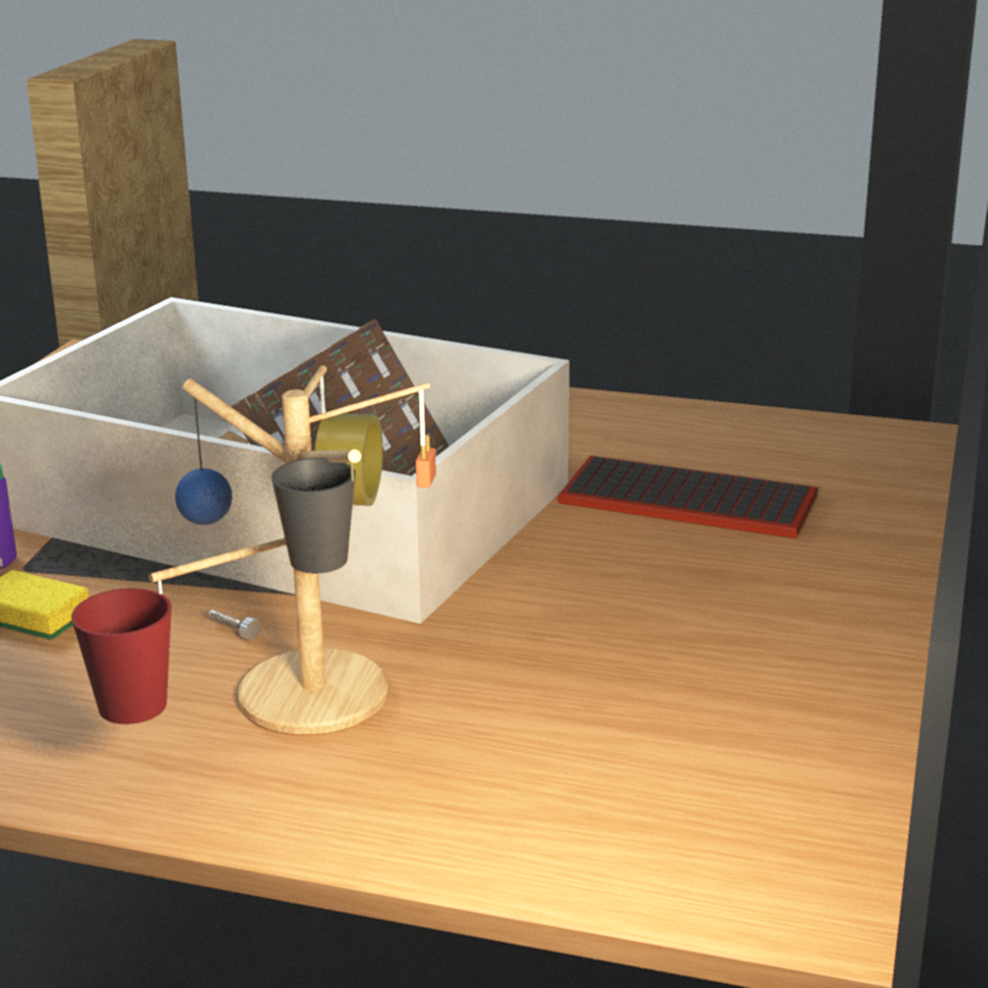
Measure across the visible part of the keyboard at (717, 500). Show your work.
Real size ≈ 30.0 cm
Opposite edges: (570, 479), (807, 513)
Apparent size = √((807 − 570)² + (513 − 479)²) = 239 px
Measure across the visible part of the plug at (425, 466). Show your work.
Real size ≈ 5.1 cm
Opposite edges: (425, 436), (425, 487)
Apparent size = 487 − 436 = 51 px
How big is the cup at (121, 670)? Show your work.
Real size ≈ 12.3 cm
Opposite edges: (121, 589), (121, 723)
Apparent size = 723 − 589 = 134 px
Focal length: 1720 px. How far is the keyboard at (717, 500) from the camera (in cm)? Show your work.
Distance = focal length × real size ÷ apparent size = 1720 × 30.0 ÷ 239 = 215.9 cm
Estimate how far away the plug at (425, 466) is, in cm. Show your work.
Distance = focal length × real size ÷ apparent size = 1720 × 5.1 ÷ 51 = 172.0 cm
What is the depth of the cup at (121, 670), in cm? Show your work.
Distance = focal length × real size ÷ apparent size = 1720 × 12.3 ÷ 134 = 157.9 cm
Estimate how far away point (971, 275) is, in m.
5.823
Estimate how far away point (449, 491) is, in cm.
188.4
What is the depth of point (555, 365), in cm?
211.7
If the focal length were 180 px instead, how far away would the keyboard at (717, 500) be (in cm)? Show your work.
Distance = focal length × real size ÷ apparent size = 180 × 30.0 ÷ 239 = 22.6 cm
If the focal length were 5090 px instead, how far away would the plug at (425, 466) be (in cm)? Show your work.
Distance = focal length × real size ÷ apparent size = 5090 × 5.1 ÷ 51 = 509.0 cm
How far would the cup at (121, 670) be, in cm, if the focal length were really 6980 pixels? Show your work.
Distance = focal length × real size ÷ apparent size = 6980 × 12.3 ÷ 134 = 640.7 cm
